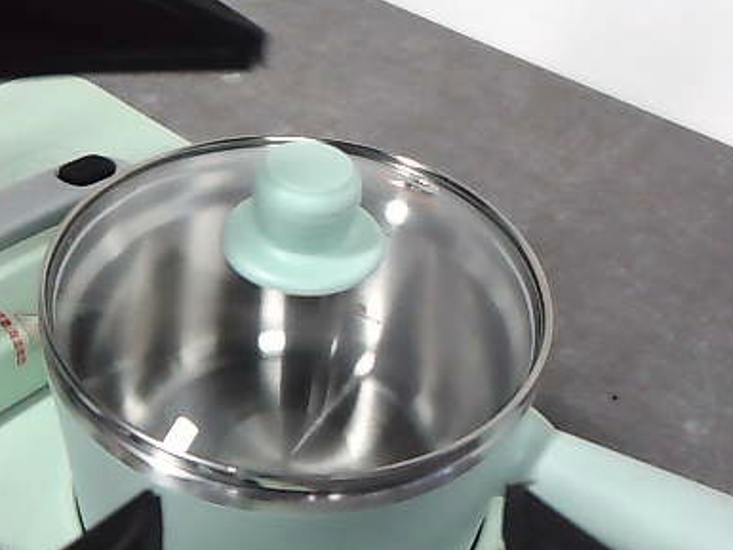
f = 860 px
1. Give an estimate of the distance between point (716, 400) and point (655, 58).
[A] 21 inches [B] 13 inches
B
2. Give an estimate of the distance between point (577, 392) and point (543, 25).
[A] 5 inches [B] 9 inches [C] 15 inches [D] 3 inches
C
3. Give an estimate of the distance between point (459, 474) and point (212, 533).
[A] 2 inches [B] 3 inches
B
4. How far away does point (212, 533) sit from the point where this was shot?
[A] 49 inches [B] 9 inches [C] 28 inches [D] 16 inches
B
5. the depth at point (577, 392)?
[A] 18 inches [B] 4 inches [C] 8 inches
A
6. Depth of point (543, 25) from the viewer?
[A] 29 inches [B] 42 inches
A
